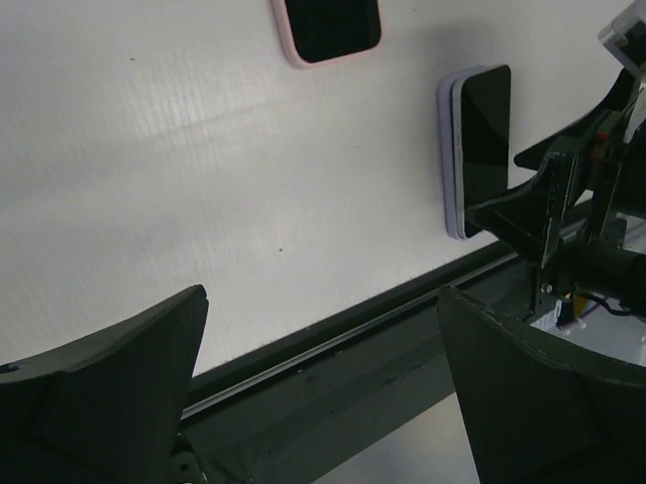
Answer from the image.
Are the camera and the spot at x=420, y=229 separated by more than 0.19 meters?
Yes.
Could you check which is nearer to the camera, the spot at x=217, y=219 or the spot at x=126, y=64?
The closer one is the spot at x=126, y=64.
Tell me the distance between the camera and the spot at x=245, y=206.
0.271 meters, roughly.
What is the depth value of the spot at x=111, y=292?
The depth is 0.243 meters.
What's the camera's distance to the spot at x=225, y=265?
Approximately 0.276 meters.
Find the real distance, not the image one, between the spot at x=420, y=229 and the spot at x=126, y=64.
It's about 0.258 meters.
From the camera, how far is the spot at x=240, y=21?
Its depth is about 0.236 meters.
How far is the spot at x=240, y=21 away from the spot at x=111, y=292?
It's about 0.183 meters.
